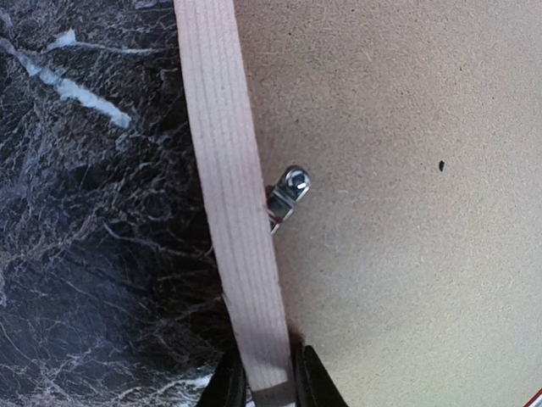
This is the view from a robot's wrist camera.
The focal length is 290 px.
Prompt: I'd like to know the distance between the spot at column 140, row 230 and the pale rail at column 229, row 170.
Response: 3.9 cm

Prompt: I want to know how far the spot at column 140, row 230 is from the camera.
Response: 8.8 cm

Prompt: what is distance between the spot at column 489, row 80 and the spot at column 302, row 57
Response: 8.7 cm

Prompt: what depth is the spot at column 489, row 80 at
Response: 9.2 cm

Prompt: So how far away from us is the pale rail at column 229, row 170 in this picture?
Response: 7.4 cm

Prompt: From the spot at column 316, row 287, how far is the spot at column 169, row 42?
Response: 9.4 cm

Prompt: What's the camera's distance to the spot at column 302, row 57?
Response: 8.2 cm

